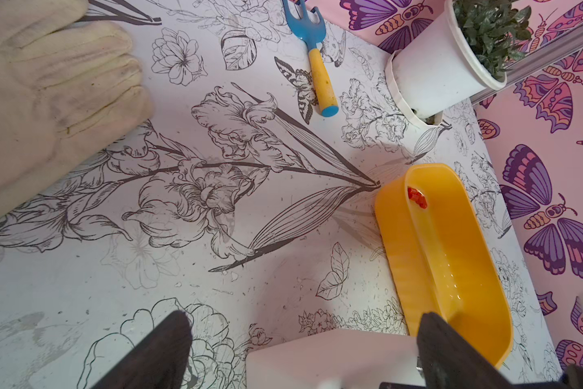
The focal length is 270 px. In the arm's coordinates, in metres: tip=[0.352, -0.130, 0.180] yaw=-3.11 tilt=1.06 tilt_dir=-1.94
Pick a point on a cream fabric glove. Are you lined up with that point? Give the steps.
Cream fabric glove: pixel (35, 92)
Going straight down, the gripper lands at: (187, 323)
Gap right in the image: about -0.138 m
Gap up in the image: about 0.145 m
Image right, in the arm's axes = (cos(yaw), sin(yaw)) = (cos(-3.11), sin(-3.11)) = (-1.000, -0.032)
Image up, in the arm's axes = (-sin(yaw), cos(yaw)) = (0.032, -1.000)
Move = gap right * image right + gap up * image up = -0.138 * (-1.000, -0.032) + 0.145 * (0.032, -1.000) = (0.143, -0.141) m
New position = tip + move = (0.352, -0.130) + (0.143, -0.141) = (0.495, -0.271) m
Distance to move = sqrt(0.143^2 + (-0.141)^2) = 0.201 m
Lined up (within 0.02 m)? 0.201 >= 0.02, so no
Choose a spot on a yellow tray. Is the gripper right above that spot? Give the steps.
Yellow tray: pixel (443, 269)
Going straight down, the gripper lands at: (187, 323)
Gap right in the image: about 0.379 m
Gap up in the image: about 0.067 m
Image right, in the arm's axes = (cos(yaw), sin(yaw)) = (cos(-3.11), sin(-3.11)) = (-1.000, -0.032)
Image up, in the arm's axes = (-sin(yaw), cos(yaw)) = (0.032, -1.000)
Move = gap right * image right + gap up * image up = 0.379 * (-1.000, -0.032) + 0.067 * (0.032, -1.000) = (-0.377, -0.079) m
New position = tip + move = (0.352, -0.130) + (-0.377, -0.079) = (-0.025, -0.209) m
Distance to move = sqrt((-0.377)^2 + (-0.079)^2) = 0.385 m
Lined up (within 0.02 m)? 0.385 >= 0.02, so no
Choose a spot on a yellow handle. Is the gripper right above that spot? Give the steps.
Yellow handle: pixel (326, 96)
Going straight down, the gripper lands at: (187, 323)
Gap right in the image: about 0.129 m
Gap up in the image: about 0.260 m
Image right, in the arm's axes = (cos(yaw), sin(yaw)) = (cos(-3.11), sin(-3.11)) = (-1.000, -0.032)
Image up, in the arm's axes = (-sin(yaw), cos(yaw)) = (0.032, -1.000)
Move = gap right * image right + gap up * image up = 0.129 * (-1.000, -0.032) + 0.260 * (0.032, -1.000) = (-0.121, -0.264) m
New position = tip + move = (0.352, -0.130) + (-0.121, -0.264) = (0.231, -0.394) m
Distance to move = sqrt((-0.121)^2 + (-0.264)^2) = 0.290 m
Lined up (within 0.02 m)? 0.290 >= 0.02, so no
